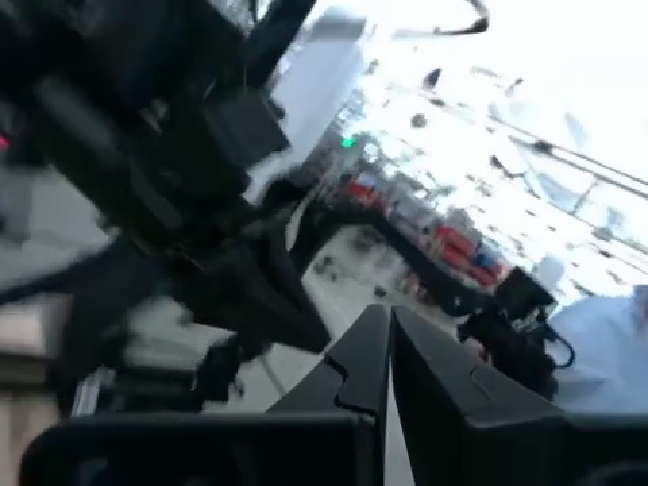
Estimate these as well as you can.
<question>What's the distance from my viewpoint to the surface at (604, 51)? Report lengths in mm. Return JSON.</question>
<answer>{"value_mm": 3243}</answer>
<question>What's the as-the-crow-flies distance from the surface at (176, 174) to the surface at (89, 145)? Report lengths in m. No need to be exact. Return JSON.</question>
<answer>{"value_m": 0.05}</answer>
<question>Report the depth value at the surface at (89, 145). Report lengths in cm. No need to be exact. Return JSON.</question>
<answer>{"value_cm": 25}</answer>
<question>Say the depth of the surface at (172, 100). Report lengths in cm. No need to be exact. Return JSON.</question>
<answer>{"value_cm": 25}</answer>
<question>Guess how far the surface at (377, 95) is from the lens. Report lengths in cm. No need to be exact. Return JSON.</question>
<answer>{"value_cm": 424}</answer>
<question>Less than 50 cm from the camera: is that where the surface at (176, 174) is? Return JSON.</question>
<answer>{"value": true}</answer>
